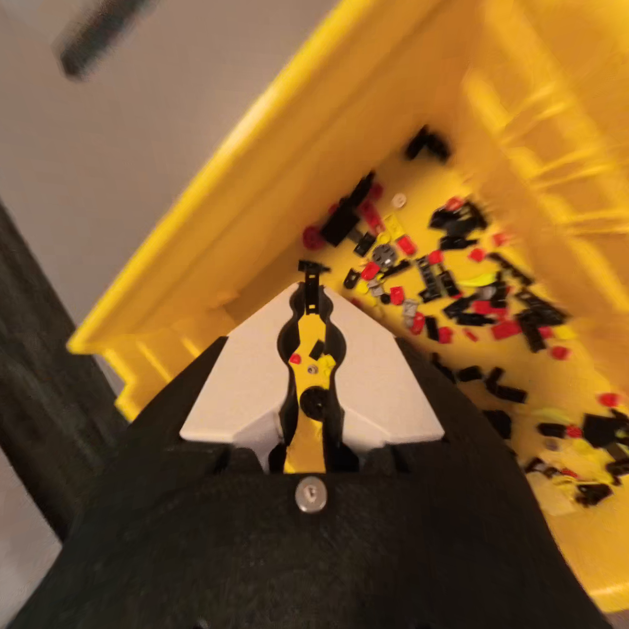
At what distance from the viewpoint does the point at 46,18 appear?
0.638ft

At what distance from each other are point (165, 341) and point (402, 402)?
14.5 cm

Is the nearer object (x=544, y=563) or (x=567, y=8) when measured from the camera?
(x=544, y=563)

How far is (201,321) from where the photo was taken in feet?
0.62

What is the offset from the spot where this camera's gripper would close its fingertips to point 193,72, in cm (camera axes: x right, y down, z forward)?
(-8.3, -15.0, 2.8)

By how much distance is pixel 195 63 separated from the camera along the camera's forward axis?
7.00 inches

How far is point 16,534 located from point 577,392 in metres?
2.64

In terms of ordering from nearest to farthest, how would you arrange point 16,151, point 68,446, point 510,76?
point 510,76, point 16,151, point 68,446

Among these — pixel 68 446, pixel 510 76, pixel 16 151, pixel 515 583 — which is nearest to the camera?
pixel 515 583

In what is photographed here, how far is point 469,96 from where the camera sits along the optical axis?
111 millimetres

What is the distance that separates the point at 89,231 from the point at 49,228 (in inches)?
1.81

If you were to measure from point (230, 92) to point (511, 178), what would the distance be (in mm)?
180

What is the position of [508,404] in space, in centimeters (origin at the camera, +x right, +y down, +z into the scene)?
(13.2, 6.1, 17.9)

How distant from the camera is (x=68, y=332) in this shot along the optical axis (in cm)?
133.4

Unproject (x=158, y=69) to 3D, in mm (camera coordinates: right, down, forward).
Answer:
(-109, -172, 185)

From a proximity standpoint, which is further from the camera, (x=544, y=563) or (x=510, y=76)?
(x=510, y=76)

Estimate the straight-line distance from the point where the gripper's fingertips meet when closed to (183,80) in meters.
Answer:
0.17

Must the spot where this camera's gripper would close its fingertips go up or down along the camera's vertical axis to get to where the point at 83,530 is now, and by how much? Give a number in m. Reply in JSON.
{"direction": "down", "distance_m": 0.055}

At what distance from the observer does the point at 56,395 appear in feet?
4.77

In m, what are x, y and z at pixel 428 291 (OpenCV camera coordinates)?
(0.073, -0.015, 0.169)

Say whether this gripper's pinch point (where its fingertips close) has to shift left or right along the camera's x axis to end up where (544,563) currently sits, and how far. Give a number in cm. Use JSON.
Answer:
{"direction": "right", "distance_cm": 3.9}

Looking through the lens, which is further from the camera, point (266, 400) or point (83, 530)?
point (266, 400)

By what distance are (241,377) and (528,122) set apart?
13.4cm

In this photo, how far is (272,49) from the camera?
0.541 ft

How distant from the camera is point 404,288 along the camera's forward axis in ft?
0.58

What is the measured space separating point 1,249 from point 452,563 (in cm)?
205.9

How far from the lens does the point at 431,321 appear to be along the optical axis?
0.571ft
